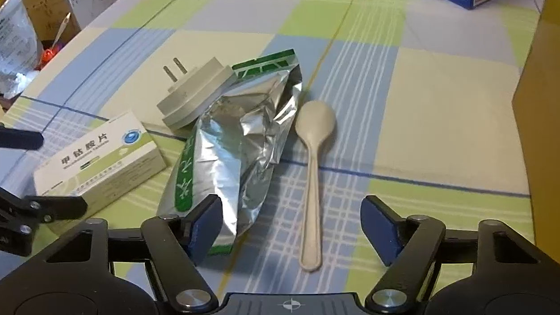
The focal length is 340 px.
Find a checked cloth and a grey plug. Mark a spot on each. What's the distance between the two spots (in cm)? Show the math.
Checked cloth: at (426, 63), depth: about 33.2 cm
Grey plug: at (194, 98), depth: about 25.4 cm
Gap in the image plane: about 22.4 cm
Depth gap = 33.2 - 25.4 = 7.8 cm
Distance = sqrt(gap in the image plane^2 + depth gap^2) = sqrt(22.4^2 + 7.8^2) = 23.7 cm
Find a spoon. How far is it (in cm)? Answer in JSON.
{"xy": [314, 161], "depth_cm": 24.6}
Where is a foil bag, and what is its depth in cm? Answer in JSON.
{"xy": [238, 143], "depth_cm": 23.5}
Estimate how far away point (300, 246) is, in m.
0.213
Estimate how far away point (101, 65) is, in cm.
40.0
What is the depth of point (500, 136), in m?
0.253
